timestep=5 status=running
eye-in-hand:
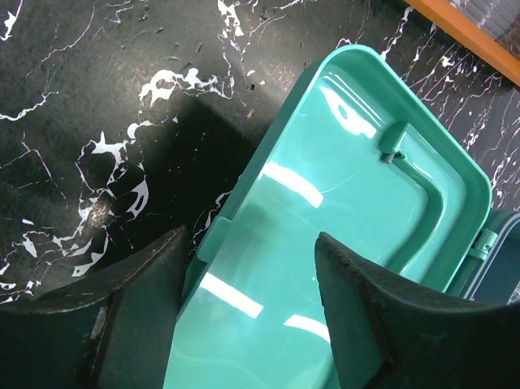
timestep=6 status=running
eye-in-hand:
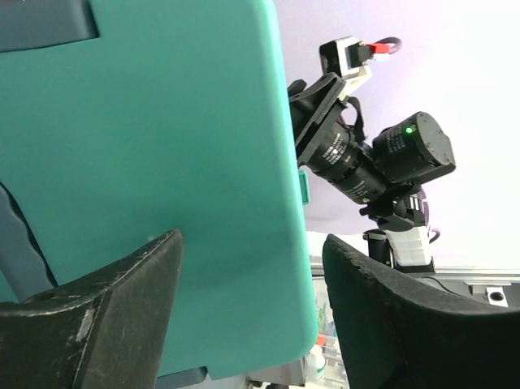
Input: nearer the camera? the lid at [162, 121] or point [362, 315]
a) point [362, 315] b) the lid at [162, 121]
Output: a) point [362, 315]
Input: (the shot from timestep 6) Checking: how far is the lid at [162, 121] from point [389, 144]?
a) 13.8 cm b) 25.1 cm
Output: b) 25.1 cm
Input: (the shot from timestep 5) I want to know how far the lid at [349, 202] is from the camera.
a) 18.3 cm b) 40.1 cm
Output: a) 18.3 cm
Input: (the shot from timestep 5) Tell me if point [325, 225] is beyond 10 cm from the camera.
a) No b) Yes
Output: b) Yes
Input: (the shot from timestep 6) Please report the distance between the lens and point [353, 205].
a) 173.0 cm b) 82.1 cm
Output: b) 82.1 cm
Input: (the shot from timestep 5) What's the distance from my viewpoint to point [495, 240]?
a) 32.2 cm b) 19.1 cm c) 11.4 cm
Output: b) 19.1 cm
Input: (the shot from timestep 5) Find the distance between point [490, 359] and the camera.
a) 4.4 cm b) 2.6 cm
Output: a) 4.4 cm
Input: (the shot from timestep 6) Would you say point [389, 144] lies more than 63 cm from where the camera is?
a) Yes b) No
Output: b) No
